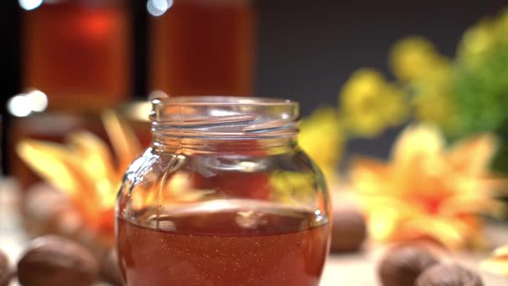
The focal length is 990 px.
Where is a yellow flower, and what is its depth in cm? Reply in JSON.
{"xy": [429, 188], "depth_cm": 54.6}
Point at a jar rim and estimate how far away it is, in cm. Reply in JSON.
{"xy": [224, 116], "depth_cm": 39.2}
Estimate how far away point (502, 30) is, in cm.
60.2
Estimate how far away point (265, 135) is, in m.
0.400
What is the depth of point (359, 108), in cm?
62.3
